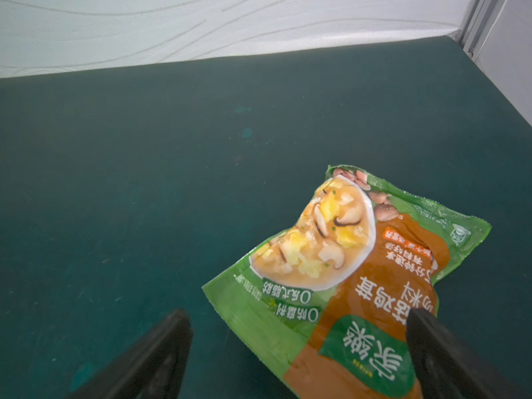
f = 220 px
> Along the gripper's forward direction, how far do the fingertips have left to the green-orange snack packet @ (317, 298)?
33 mm from the fingertips.
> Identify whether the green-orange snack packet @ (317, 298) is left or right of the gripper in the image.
Easy: right.
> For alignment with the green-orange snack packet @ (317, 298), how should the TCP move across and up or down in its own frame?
Move the gripper 12 mm right and 26 mm down.
